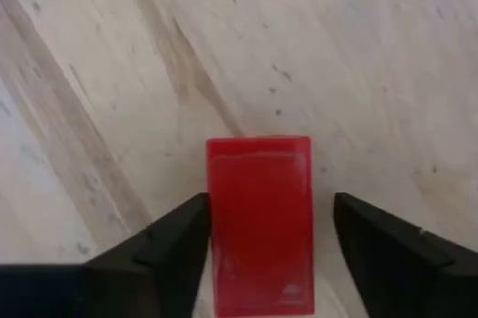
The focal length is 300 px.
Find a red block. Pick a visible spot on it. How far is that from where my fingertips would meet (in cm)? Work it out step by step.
Where the fingertips would meet: pixel (271, 204), depth ≈ 10.9 cm
Red block: pixel (260, 226), depth ≈ 10.0 cm
Forward = object depth - fingertip depth = 10.0 - 10.9 = -0.9 cm
Right of the fingertips ≈ -0.5 cm
Down from the fingertips ≈ 0.6 cm
Total distance = √(forward² + right² + down²) = √((-0.9)² + (-0.5)² + 0.6²) = 1.2 cm
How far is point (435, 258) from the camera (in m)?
0.060
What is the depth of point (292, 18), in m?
0.111
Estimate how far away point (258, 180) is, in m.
0.098
